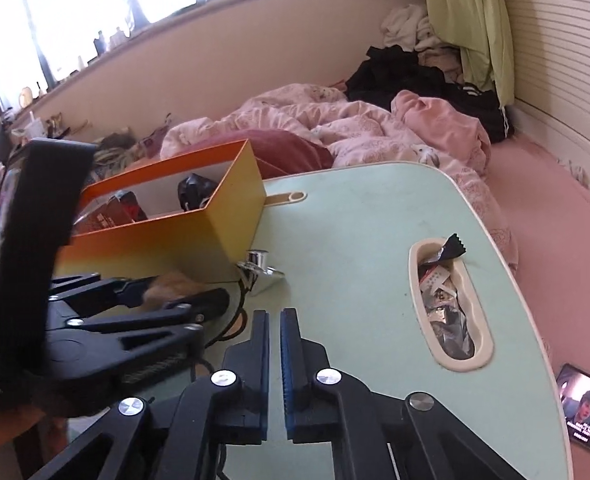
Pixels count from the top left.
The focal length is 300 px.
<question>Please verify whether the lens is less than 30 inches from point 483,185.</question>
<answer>Yes</answer>
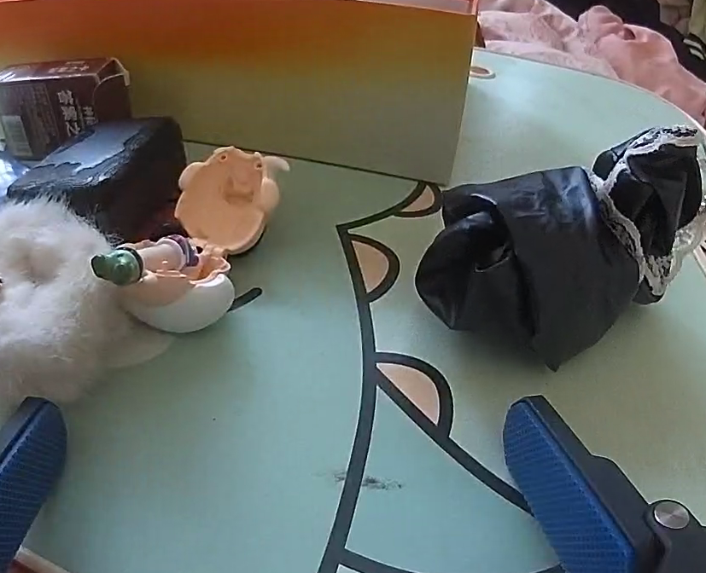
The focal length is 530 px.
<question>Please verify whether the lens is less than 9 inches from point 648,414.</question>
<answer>Yes</answer>
